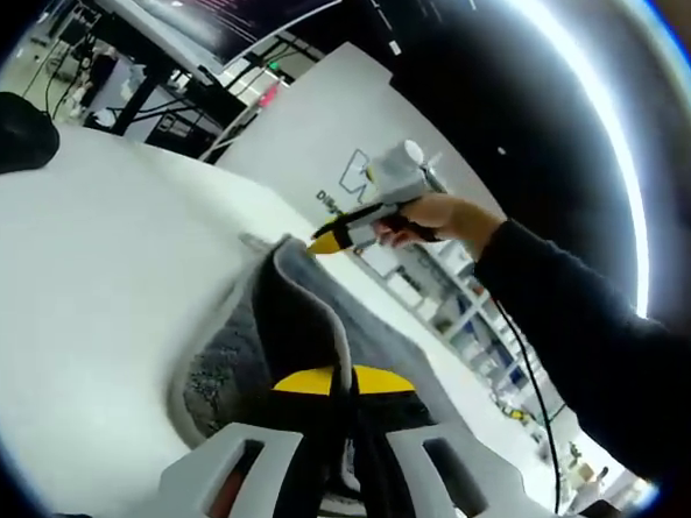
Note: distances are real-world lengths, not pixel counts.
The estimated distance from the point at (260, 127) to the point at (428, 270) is 263.5 centimeters.
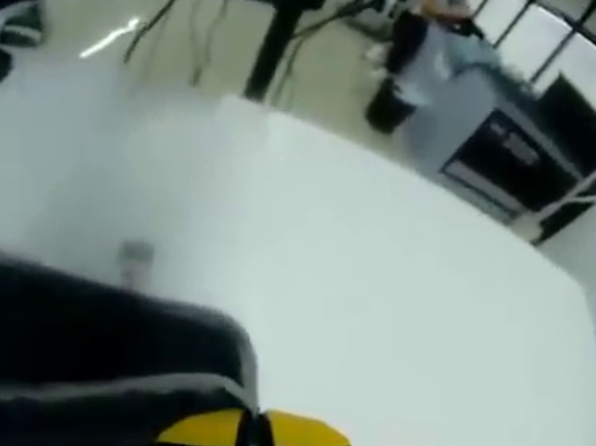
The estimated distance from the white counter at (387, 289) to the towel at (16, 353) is 26.0 centimeters.
